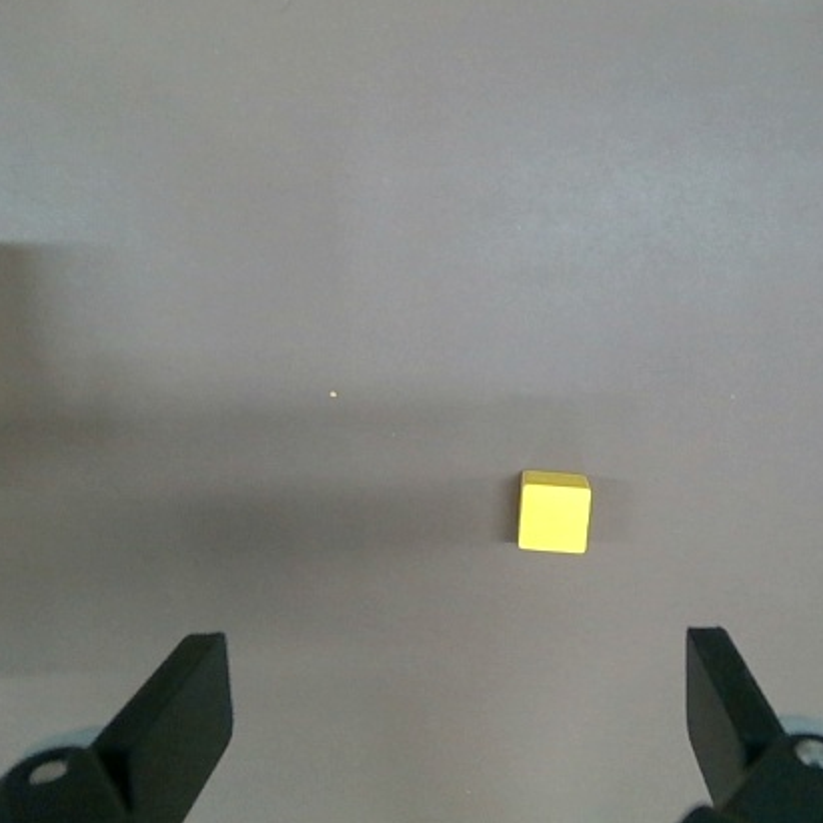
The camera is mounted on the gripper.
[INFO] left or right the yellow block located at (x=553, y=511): right
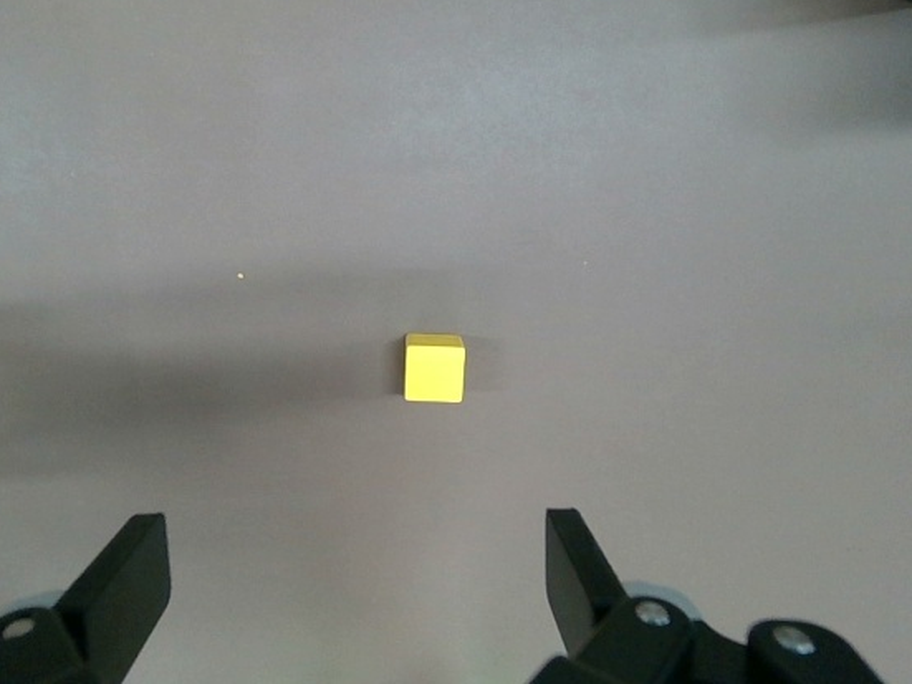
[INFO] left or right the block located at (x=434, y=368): right
